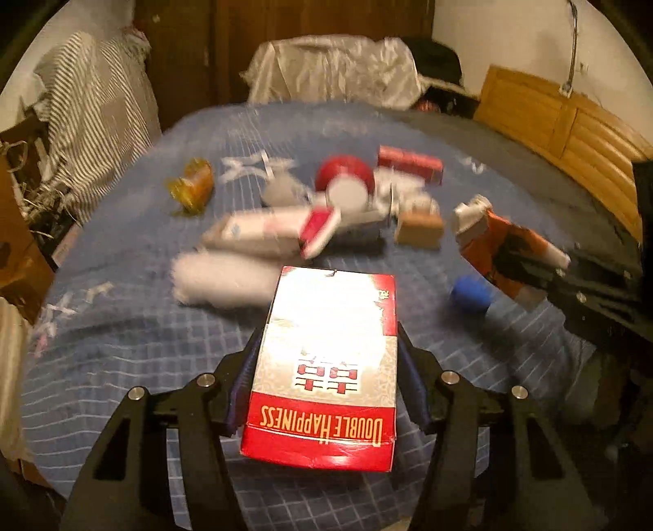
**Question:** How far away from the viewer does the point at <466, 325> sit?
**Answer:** 0.193 m.

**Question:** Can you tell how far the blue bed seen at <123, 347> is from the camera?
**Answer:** 0.144 m.

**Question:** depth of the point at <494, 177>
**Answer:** 0.524 m.

